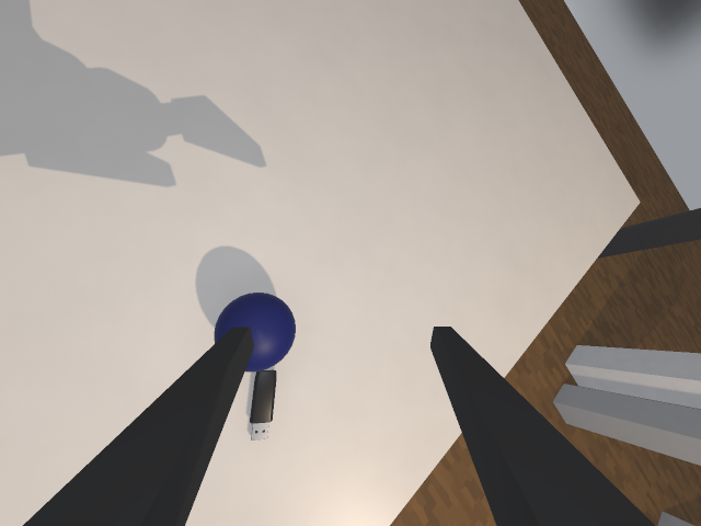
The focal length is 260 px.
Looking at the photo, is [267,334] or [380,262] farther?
[380,262]

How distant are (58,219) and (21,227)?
2.0 cm

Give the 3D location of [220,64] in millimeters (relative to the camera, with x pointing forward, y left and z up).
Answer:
(260, 129, 198)

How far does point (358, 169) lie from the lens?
0.964 feet

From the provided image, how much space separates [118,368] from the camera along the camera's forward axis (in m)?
0.184

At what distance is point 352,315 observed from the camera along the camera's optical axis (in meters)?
0.255

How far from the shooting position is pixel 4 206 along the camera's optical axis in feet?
0.591

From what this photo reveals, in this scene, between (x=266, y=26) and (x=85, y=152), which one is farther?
(x=266, y=26)

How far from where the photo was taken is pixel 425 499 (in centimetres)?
119.6

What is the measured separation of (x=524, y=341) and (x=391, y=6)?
49.4 cm

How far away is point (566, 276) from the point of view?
0.389 m

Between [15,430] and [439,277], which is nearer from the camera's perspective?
[15,430]

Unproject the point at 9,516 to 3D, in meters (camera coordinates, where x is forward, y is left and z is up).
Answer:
(0.153, 0.199, -0.148)

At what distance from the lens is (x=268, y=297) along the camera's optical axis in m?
0.189

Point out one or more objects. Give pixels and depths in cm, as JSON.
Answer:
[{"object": "ball", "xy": [264, 326], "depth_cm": 17.2}, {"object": "USB stick", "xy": [262, 403], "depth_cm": 20.4}]

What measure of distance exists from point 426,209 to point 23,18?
0.391 m

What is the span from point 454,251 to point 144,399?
32.3 cm

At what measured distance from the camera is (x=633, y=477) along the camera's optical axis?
1724 millimetres
